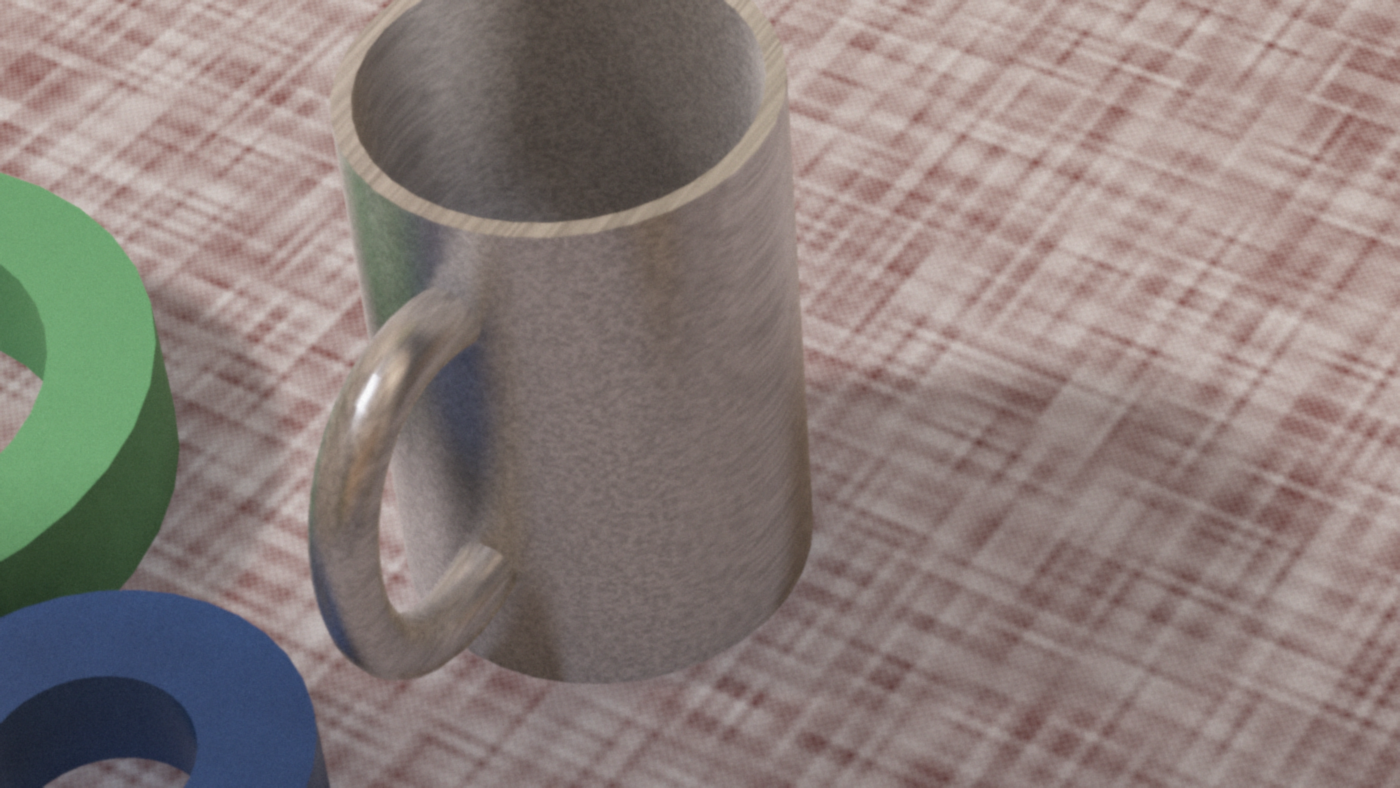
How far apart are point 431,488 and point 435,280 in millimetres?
47

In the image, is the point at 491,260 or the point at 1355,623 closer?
the point at 491,260

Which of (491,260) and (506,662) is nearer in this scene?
(491,260)

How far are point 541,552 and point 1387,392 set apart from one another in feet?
0.489

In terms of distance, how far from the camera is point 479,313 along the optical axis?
0.509 metres

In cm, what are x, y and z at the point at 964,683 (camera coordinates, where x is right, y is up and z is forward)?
(4.1, -4.4, 55.6)

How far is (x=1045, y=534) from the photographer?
57.8 cm

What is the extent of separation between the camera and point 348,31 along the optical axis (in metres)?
0.682

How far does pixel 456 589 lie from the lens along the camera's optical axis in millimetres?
541

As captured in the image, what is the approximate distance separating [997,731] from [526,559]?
7.6 cm

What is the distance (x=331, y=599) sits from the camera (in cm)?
50.6

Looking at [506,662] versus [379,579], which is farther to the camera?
[506,662]

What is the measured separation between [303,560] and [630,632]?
0.204 feet

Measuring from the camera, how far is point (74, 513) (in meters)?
0.563

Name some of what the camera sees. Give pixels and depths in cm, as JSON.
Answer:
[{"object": "mug", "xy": [567, 347], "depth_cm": 51.1}]

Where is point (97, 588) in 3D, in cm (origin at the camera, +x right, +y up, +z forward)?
(-9.6, -3.1, 57.6)

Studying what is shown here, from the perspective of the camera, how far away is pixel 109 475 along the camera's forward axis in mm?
569

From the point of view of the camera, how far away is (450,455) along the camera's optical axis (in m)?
0.535
